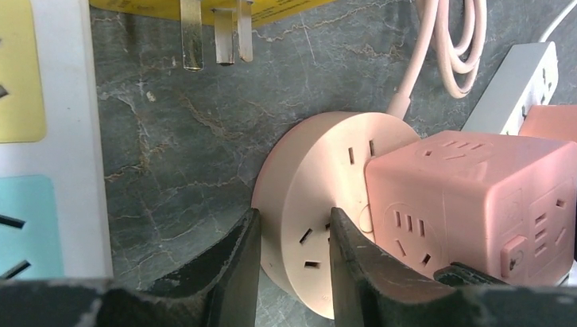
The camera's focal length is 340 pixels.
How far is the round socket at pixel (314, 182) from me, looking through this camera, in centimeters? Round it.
14
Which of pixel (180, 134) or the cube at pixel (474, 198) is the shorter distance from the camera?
cube at pixel (474, 198)
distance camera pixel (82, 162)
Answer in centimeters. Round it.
9
